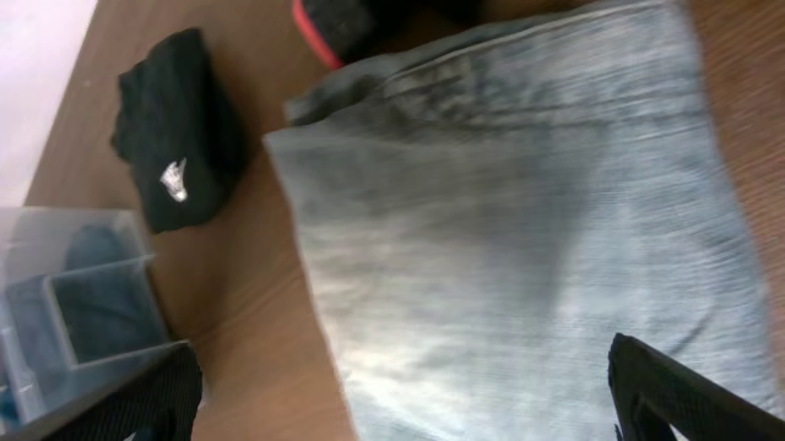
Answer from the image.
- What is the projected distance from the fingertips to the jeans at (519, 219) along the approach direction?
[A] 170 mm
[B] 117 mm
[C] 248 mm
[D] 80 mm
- [D]
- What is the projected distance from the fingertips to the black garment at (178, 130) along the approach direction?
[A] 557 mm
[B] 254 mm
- [B]
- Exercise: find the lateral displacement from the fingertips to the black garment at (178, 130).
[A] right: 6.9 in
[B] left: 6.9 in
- [B]
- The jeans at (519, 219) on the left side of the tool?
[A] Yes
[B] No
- [B]
